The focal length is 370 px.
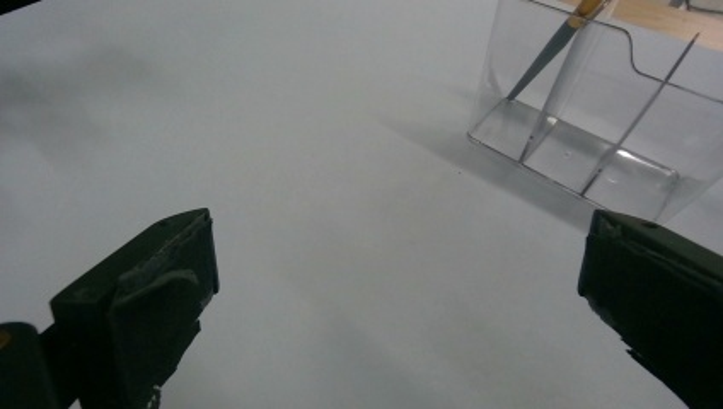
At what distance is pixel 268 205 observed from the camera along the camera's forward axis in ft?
0.781

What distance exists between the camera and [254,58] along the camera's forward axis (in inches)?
13.04

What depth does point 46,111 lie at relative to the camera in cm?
30.2

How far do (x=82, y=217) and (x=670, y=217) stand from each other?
13.91 inches

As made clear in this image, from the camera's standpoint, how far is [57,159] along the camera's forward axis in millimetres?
271

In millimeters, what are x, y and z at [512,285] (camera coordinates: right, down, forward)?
(82, 43, 198)

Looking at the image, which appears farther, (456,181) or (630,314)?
(456,181)

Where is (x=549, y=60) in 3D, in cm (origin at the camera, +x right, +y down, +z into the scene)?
(9.5, -7.3, 18.4)

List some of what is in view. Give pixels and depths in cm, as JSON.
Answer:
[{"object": "counter", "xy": [256, 126], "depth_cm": 28.0}, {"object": "holder", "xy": [597, 126], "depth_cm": 19.3}, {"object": "brush", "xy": [544, 50], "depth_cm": 18.3}]

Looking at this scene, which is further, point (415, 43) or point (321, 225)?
point (415, 43)

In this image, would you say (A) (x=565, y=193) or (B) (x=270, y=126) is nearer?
(A) (x=565, y=193)

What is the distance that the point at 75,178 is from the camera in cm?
26.1

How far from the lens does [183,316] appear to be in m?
0.073

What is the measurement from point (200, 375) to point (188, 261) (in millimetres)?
135

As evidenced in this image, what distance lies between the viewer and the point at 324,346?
18.6 cm

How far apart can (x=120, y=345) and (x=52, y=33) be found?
0.456m

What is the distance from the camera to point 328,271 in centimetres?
20.9

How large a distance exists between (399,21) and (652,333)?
34.8cm
